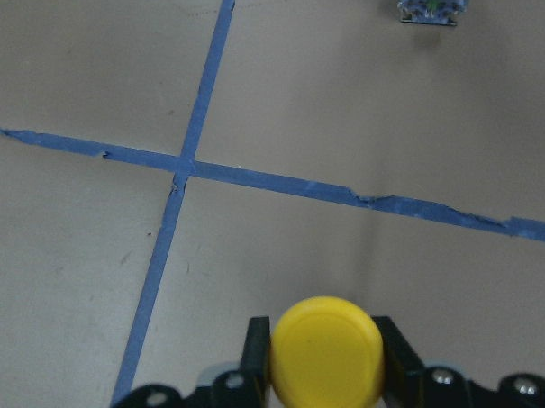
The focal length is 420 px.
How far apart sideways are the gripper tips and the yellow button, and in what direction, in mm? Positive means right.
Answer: +1
